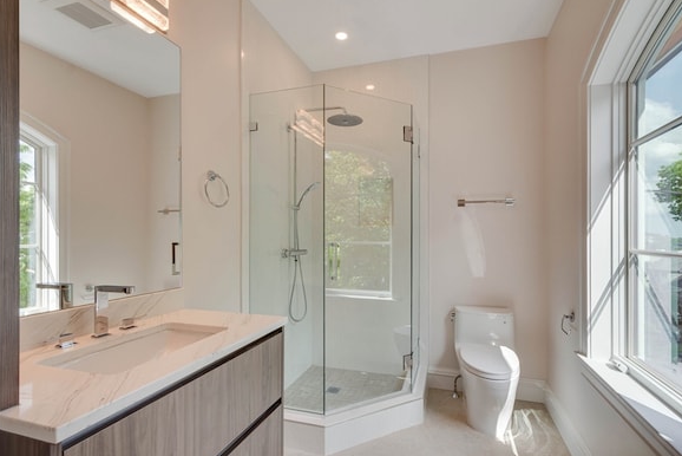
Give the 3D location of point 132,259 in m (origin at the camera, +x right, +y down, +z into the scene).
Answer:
(-0.88, 0.13, 1.44)

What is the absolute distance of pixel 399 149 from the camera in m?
2.59

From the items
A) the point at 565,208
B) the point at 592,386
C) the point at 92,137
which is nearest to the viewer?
the point at 92,137

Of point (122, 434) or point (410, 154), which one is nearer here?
point (122, 434)

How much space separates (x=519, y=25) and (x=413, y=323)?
91.4 inches

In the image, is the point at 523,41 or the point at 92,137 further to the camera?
the point at 523,41

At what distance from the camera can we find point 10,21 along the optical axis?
75 cm

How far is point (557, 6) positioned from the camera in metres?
2.07

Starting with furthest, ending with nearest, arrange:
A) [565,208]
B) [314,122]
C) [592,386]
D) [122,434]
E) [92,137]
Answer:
1. [314,122]
2. [565,208]
3. [592,386]
4. [92,137]
5. [122,434]

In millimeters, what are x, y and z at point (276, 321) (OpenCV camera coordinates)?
(-263, 387, 1375)

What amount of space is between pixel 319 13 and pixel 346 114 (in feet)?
2.19

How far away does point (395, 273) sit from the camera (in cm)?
265

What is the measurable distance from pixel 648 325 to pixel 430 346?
1.53m

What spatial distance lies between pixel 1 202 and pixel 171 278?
93cm

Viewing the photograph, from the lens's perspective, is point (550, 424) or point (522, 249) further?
point (522, 249)

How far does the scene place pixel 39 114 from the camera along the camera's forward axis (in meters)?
1.14

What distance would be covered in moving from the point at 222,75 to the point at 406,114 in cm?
137

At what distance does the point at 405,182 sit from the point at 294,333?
4.77 feet

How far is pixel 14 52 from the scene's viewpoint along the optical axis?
754 millimetres

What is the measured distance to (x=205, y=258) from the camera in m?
1.81

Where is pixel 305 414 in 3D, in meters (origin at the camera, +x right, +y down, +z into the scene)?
(-0.21, 1.10, 1.96)

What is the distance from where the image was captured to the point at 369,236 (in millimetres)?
2655

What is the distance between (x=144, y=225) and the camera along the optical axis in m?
1.50
